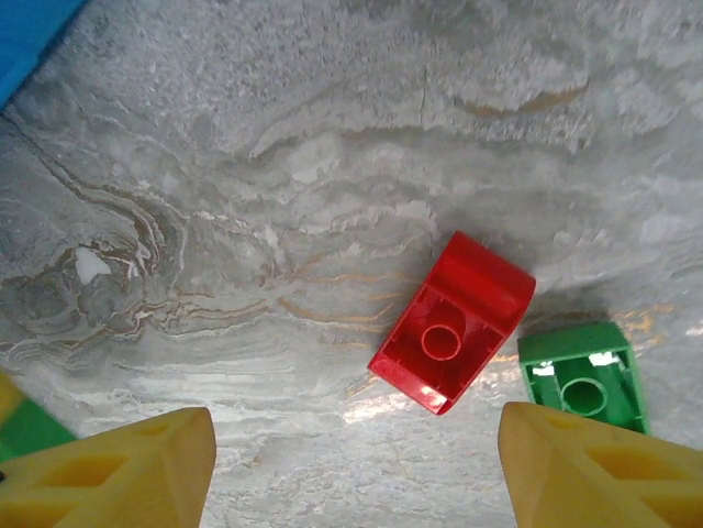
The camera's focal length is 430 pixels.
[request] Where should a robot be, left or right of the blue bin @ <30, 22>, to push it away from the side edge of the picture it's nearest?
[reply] left
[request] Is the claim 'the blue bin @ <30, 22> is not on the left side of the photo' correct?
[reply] no
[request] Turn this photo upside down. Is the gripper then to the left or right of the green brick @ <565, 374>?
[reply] right
